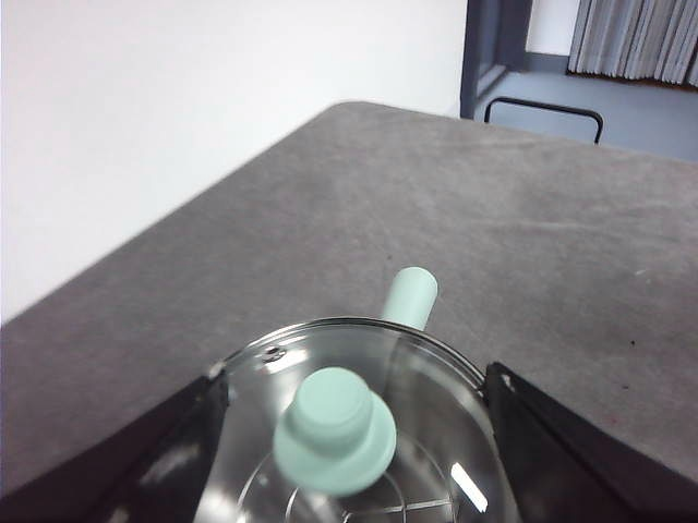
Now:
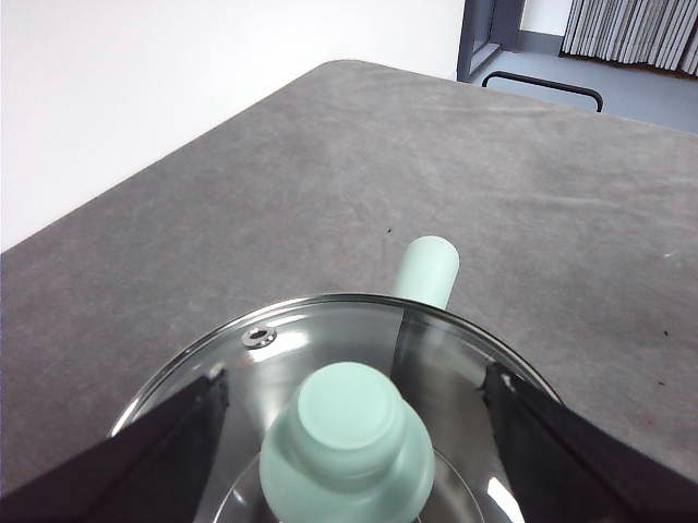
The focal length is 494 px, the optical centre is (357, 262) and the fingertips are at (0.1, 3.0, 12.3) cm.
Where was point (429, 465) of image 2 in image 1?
[392, 437]
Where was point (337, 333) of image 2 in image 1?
[334, 349]
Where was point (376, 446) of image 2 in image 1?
[352, 422]
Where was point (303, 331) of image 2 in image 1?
[307, 348]
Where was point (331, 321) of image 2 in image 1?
[329, 340]
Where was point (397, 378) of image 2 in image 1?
[382, 384]
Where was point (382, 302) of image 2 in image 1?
[369, 323]
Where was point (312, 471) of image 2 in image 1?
[307, 441]
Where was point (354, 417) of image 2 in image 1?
[336, 403]
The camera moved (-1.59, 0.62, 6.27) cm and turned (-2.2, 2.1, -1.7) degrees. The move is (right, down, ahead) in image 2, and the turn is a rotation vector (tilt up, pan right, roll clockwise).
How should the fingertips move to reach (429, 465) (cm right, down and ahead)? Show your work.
Match in image 1: (392, 437)
Lens distortion: small
Without the rotation = (392, 437) rotated by (2.2, -2.1, 1.7) degrees = (369, 416)
Parallax in x = 369 - 429 = -60 px
Pixels from centre = 369 - 357 = 12 px
Depth = (focal length × move right - pixels from centre × move ahead) / parallax = (494 × (-1.59) - 12 × 6.27) / (-60) = (-785.46 - 75.24) / (-60) = -860.7 / (-60) = 14.3 cm
Right of the camera = (x - centre x) × depth / focal length = (429 - 357) × 14.3 / 494 = 2.1 cm
Down from the camera = (y - centre y) × depth / focal length = (465 - 262) × 14.3 / 494 = 5.9 cm
Offset = (right, down, depth) - fingertips = (2.1, 5.9, 14.3) - (0.1, 3.0, 12.3) = (2.0, 2.9, 2.0) cm
Between the fingers? no
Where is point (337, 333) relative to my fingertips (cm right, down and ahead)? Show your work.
Match in image 1: (334, 349)
Lens distortion: small
Without the rotation = (334, 349) rotated by (2.2, -2.1, 1.7) degrees = (314, 329)
Parallax in x = 314 - 337 = -23 px
Pixels from centre = 314 - 357 = -43 px
Depth = (focal length × move right - pixels from centre × move ahead) / parallax = (494 × (-1.59) - (-43) × 6.27) / (-23) = (-785.46 - (-269.61)) / (-23) = -515.85 / (-23) = 22.4 cm
Right of the camera = (x - centre x) × depth / focal length = (337 - 357) × 22.4 / 494 = -0.9 cm
Down from the camera = (y - centre y) × depth / focal length = (333 - 262) × 22.4 / 494 = 3.2 cm
Offset = (right, down, depth) - fingertips = (-0.9, 3.2, 22.4) - (0.1, 3.0, 12.3) = (-1.0, 0.2, 10.1) cm
Between the fingers? no
